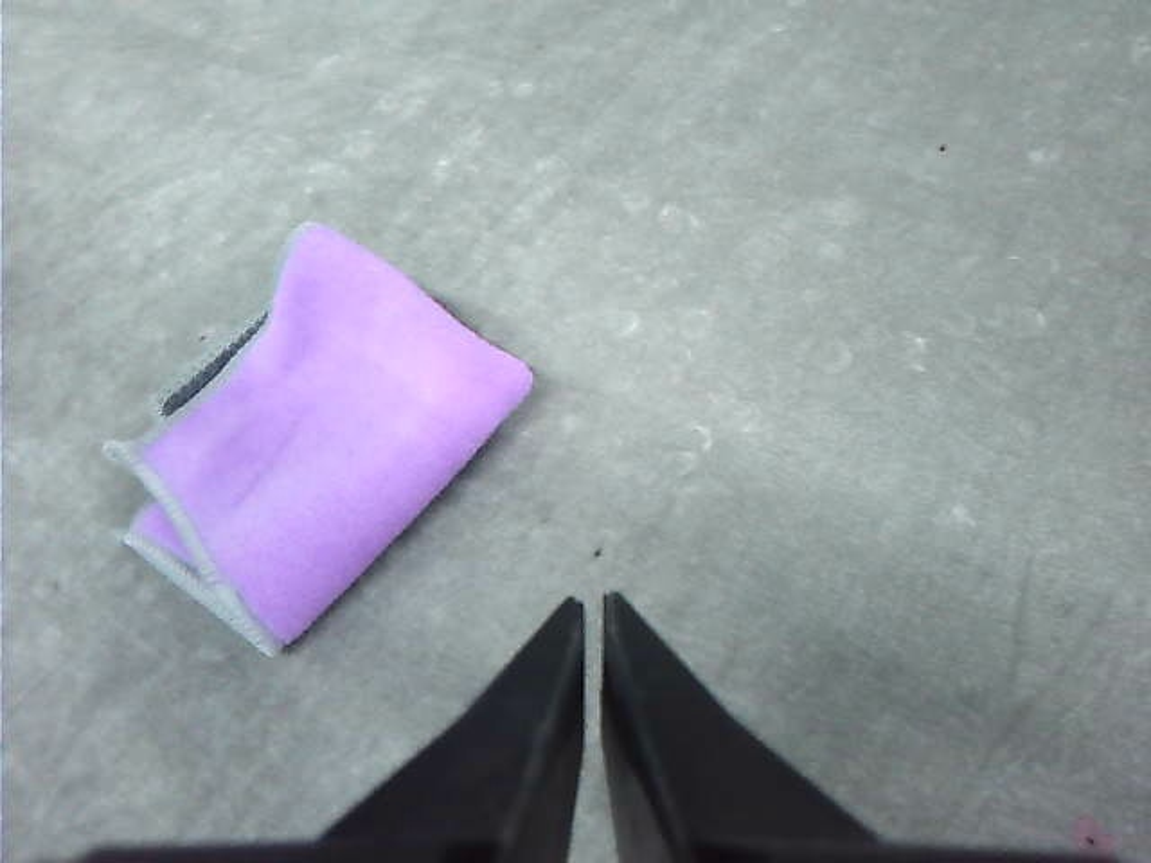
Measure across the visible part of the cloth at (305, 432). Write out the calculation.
Real size ≈ 13.9 cm
Edge pixels: (175, 581), (427, 295)
Apparent size = √((427 − 175)² + (581 − 295)²) = 381 px
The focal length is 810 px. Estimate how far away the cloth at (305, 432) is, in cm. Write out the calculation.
Depth = focal length × real size / apparent size = 810 × 13.9 / 381 = 29.6 cm
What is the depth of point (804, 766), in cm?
23.2
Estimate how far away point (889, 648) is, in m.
0.246
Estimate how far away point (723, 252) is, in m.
0.347
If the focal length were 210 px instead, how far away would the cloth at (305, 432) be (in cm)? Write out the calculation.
Depth = focal length × real size / apparent size = 210 × 13.9 / 381 = 7.7 cm
